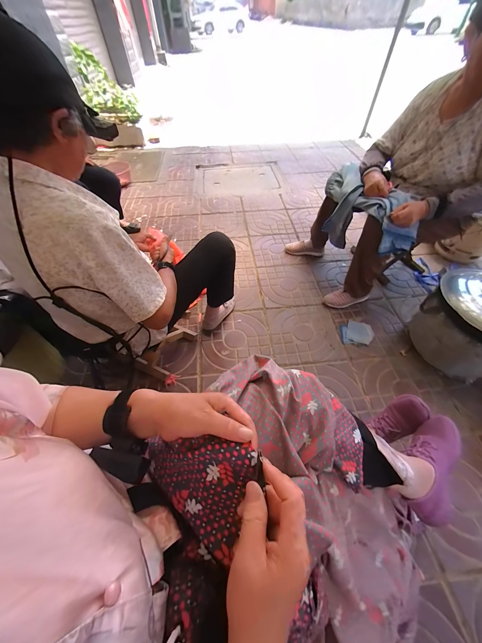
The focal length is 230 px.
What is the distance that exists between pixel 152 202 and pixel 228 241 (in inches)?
56.66

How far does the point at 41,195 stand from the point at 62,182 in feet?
0.193

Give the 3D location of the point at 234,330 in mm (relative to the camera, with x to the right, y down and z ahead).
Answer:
(-30, 41, 1063)

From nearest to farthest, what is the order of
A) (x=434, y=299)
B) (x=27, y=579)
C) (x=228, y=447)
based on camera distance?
(x=27, y=579)
(x=228, y=447)
(x=434, y=299)

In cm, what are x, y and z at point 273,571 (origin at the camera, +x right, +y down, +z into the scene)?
(2.7, 20.9, 19.2)

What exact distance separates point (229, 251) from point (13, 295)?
65.5cm

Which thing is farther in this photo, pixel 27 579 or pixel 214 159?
pixel 214 159

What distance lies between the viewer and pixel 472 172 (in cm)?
76.6

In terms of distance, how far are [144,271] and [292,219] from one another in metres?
1.386

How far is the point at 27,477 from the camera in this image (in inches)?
6.63

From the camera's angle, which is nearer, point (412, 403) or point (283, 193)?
point (412, 403)

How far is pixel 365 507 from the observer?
438 millimetres

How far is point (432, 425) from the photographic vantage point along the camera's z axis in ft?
2.003

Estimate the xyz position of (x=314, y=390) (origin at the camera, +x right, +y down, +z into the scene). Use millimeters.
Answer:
(132, 125, 416)

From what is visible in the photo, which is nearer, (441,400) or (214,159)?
(441,400)

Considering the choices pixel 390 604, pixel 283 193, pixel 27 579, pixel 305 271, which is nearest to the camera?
pixel 27 579

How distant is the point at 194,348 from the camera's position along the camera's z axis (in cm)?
100.3

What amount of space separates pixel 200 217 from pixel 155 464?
1664mm

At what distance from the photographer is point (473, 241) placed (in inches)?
49.09

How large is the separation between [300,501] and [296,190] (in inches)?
84.72

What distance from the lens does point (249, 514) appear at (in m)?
0.223

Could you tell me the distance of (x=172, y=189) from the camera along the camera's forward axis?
1.919 m

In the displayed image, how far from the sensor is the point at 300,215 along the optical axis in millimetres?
1661
